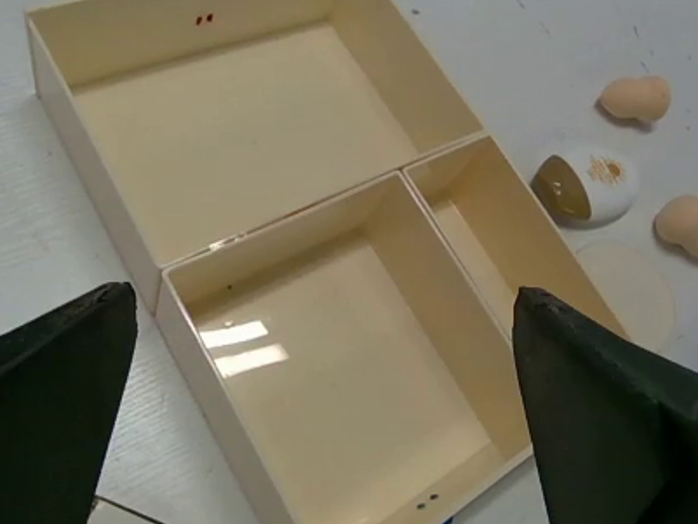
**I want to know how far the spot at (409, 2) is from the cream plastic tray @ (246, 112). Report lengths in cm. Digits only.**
19.5

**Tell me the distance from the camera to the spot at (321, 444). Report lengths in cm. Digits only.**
38.7

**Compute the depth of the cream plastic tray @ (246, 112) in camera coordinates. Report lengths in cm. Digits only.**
45.7

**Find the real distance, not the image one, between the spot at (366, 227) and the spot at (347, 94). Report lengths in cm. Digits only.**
11.1

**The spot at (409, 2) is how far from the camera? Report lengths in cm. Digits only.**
55.9

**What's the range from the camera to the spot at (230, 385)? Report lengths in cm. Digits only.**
38.3

